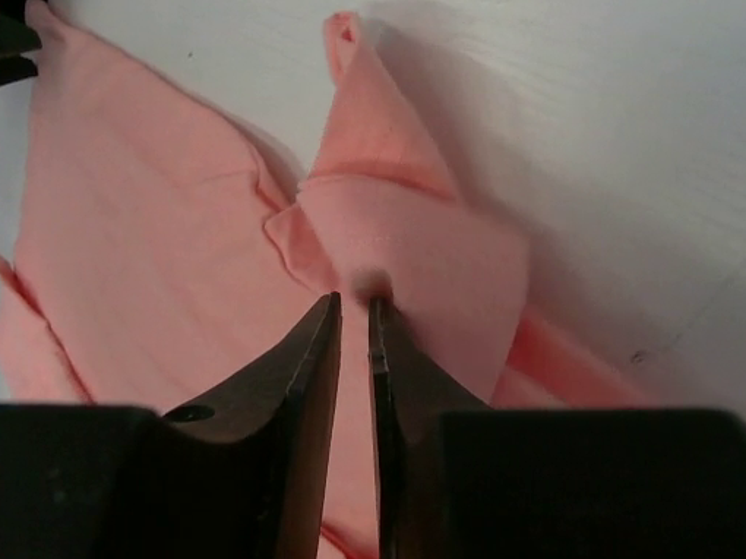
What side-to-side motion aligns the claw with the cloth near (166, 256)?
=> left: 11.5 cm
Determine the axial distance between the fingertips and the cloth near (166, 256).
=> 11.6 cm
